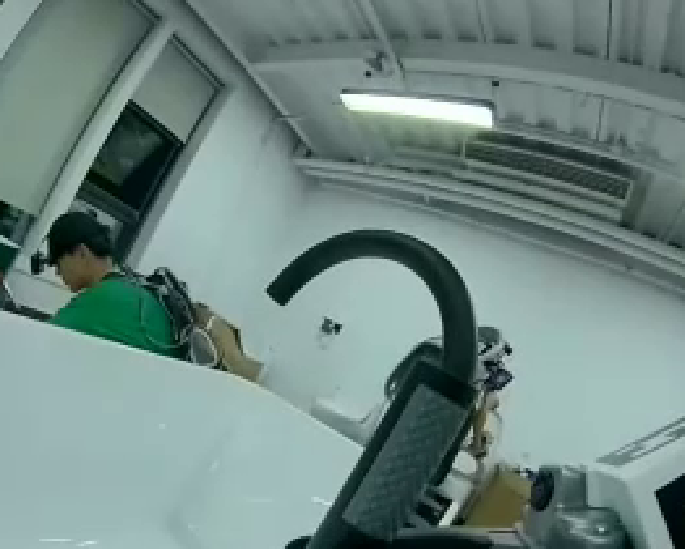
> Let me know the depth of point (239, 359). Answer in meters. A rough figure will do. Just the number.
2.9
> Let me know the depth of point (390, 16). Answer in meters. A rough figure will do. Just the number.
2.6
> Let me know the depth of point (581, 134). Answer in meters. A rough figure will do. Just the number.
2.7
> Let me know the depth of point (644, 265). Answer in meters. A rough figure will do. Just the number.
3.1
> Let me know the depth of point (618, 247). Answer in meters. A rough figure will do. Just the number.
2.9
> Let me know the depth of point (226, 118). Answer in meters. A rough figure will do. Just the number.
3.7
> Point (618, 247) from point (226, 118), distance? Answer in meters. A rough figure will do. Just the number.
3.5
